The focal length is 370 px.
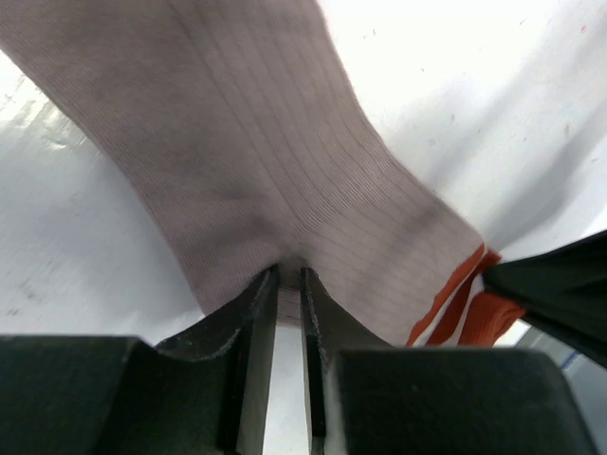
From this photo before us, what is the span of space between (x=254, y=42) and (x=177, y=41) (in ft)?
0.08

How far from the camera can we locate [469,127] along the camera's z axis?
17.0cm

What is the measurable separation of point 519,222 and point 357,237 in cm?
11.4

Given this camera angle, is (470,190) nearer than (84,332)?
No

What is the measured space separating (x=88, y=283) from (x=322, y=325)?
0.280 ft

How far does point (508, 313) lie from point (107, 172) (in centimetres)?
18.6

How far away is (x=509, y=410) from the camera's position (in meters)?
0.03

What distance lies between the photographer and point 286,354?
176 mm

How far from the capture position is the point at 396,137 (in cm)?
15.5

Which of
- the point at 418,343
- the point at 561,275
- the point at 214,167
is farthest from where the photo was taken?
the point at 418,343

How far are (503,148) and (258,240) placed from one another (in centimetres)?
13.3

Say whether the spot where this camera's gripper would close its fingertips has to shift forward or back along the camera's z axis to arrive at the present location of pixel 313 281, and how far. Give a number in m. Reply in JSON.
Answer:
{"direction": "back", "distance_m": 0.026}

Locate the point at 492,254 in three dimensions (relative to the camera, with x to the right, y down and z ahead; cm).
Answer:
(10.5, 1.4, 20.4)

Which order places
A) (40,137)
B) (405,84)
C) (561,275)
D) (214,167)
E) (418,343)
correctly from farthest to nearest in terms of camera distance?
(418,343)
(561,275)
(405,84)
(214,167)
(40,137)

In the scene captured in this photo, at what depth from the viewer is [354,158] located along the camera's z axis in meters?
0.15

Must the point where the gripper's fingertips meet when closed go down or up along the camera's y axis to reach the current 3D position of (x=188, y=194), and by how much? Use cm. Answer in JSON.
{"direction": "up", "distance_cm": 3.0}

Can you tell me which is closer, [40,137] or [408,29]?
[40,137]

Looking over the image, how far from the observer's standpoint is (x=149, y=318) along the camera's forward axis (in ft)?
0.45

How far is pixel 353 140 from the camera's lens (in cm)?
14.5

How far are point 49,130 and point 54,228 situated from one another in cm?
3.0

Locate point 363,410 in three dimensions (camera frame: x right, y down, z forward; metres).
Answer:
(0.005, 0.015, 0.030)

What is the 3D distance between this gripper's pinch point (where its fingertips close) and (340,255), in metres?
0.03

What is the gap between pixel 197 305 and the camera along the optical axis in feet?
0.47

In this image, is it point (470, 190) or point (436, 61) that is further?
point (470, 190)

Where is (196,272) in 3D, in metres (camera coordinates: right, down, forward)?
(-0.039, 0.016, 0.137)

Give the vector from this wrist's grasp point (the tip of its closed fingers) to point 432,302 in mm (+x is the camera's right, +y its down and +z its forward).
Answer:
(75, 21, 47)

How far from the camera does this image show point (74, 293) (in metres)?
0.12
